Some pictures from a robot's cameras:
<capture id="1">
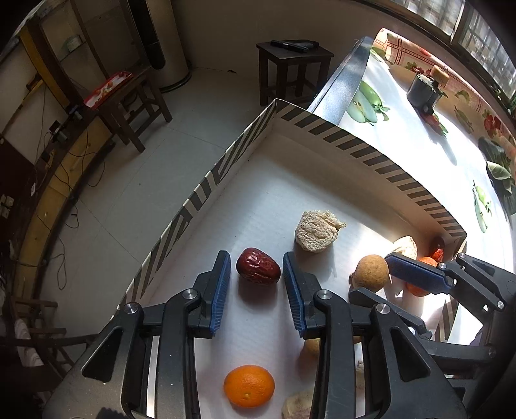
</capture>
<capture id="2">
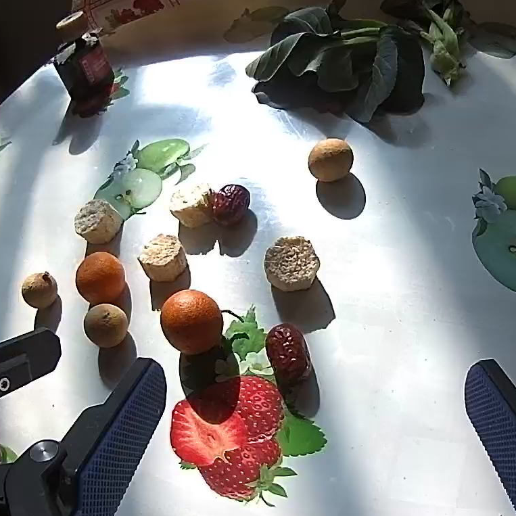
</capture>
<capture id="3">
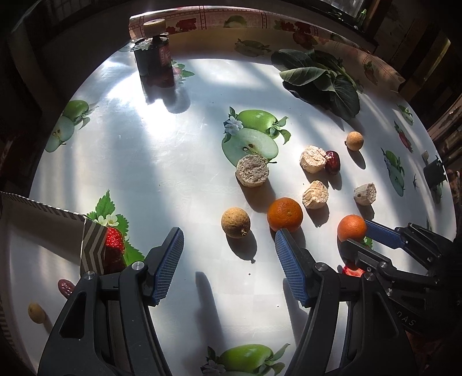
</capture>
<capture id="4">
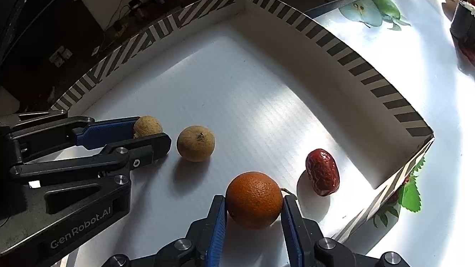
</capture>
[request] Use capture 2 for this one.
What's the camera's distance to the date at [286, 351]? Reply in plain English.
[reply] Maybe 7.3 inches.
